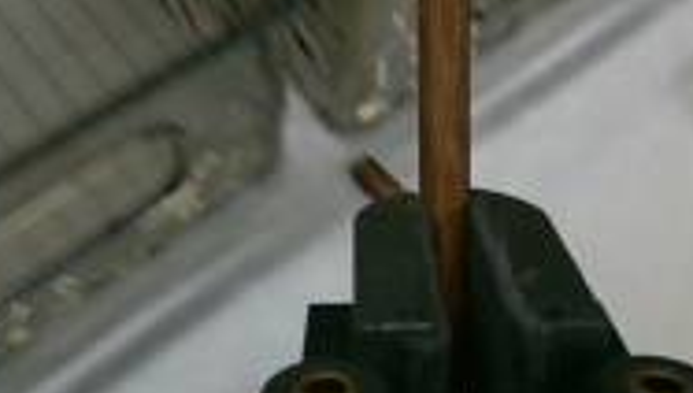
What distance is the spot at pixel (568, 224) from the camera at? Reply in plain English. It's about 228 mm away.
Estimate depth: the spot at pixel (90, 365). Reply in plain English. About 201 mm.
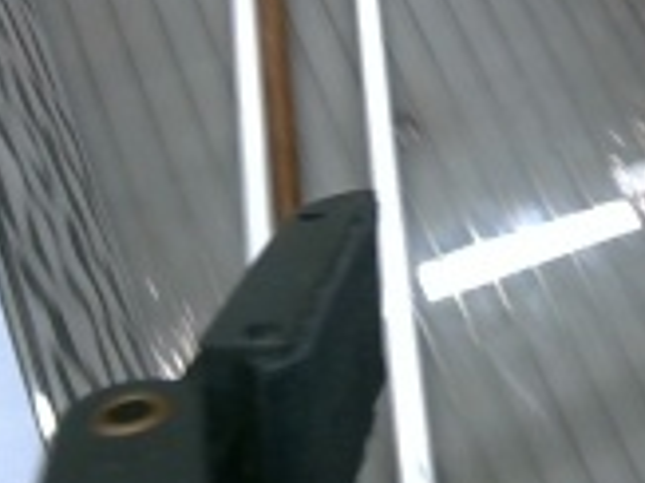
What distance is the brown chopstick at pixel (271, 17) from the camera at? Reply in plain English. It's about 231 mm away.
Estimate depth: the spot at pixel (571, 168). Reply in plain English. About 213 mm.
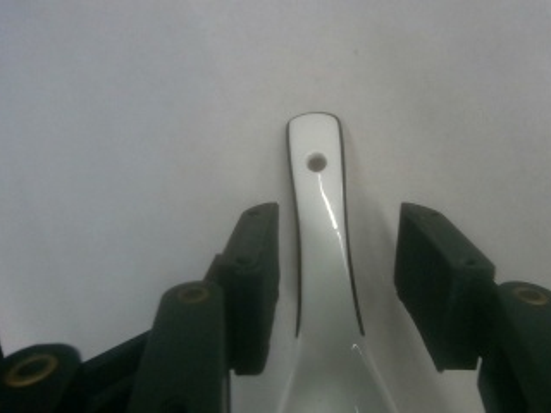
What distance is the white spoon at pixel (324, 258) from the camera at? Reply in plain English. It's about 106 mm away.
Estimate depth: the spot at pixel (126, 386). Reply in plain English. About 61 mm.
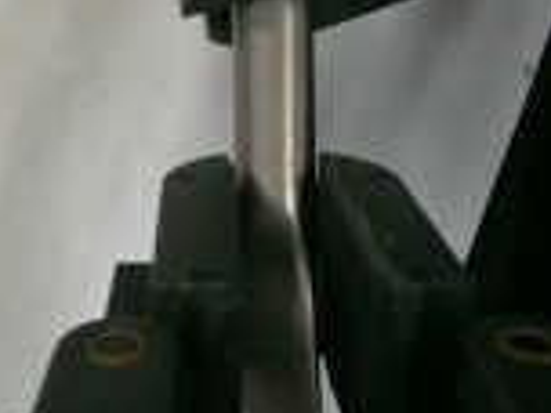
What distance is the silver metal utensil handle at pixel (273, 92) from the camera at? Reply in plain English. It's about 91 mm away.
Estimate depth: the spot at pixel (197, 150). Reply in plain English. About 171 mm.
